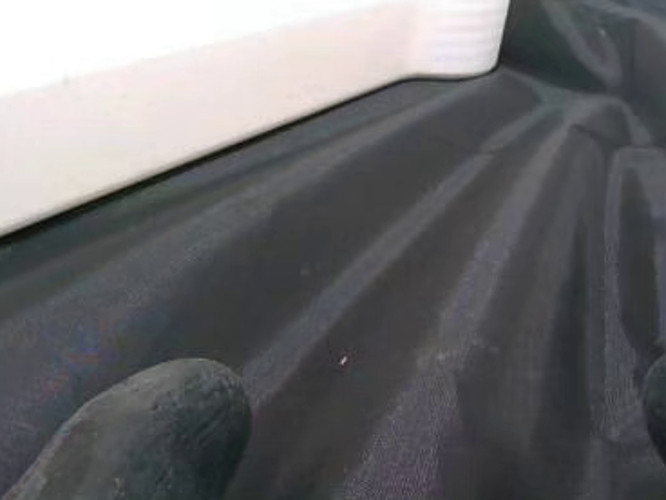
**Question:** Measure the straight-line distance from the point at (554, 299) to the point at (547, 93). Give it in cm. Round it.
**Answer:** Approx. 15 centimeters.

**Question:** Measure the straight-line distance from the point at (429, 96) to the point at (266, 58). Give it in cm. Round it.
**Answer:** Approx. 8 centimeters.

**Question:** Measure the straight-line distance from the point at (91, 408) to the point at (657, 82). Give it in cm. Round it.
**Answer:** Approx. 26 centimeters.

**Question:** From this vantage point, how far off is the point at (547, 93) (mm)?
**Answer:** Approx. 297 millimeters.

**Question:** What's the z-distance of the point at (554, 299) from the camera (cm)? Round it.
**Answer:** Approx. 17 centimeters.

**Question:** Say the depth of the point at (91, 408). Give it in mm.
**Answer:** Approx. 80 millimeters.

